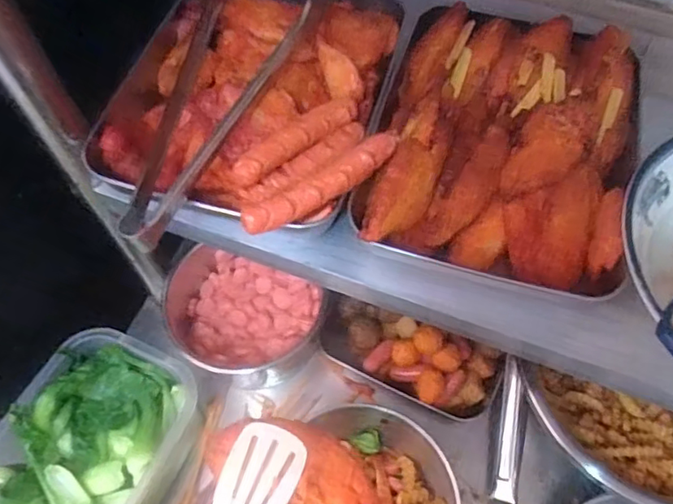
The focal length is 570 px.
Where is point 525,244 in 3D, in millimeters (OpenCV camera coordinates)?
(136, -6, 399)

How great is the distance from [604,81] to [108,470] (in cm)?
53.8

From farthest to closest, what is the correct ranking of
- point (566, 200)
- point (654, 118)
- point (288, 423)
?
point (654, 118)
point (566, 200)
point (288, 423)

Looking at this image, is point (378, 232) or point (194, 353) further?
point (194, 353)

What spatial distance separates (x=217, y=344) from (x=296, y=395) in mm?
105

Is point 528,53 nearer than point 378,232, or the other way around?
point 378,232

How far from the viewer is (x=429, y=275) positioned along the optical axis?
1.380 ft

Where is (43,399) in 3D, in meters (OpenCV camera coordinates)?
(-0.258, 0.130, 0.526)

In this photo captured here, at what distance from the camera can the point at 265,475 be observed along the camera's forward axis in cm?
34.3

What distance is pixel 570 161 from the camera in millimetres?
396

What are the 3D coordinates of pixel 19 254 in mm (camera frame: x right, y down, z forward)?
(-306, 2, 573)

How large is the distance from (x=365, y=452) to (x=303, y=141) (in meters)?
0.325

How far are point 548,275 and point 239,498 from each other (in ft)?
0.809

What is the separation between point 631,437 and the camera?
0.543 m

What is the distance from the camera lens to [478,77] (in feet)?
1.397

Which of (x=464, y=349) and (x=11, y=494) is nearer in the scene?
(x=11, y=494)

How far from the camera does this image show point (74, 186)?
453 millimetres

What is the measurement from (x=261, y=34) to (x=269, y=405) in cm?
37.1

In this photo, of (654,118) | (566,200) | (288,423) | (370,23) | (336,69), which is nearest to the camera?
(288,423)

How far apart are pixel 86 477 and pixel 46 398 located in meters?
0.079

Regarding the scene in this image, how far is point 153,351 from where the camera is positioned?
563 mm

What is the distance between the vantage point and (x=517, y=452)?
0.562 meters

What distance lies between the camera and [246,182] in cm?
39.0
